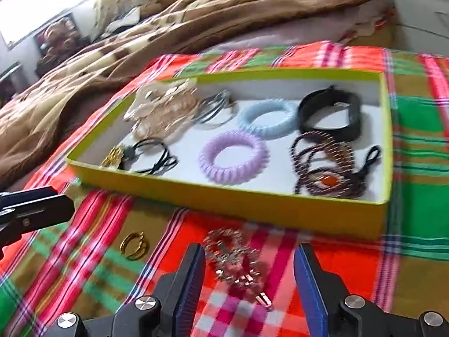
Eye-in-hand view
In the actual world, the rhinestone clip @ column 239, row 266 is how far from the yellow-green tray @ column 232, row 201? Answer in cm. No need to be exact. -> 4 cm.
For the rhinestone clip @ column 239, row 266, is its width over 4 cm? Yes or no? -> No.
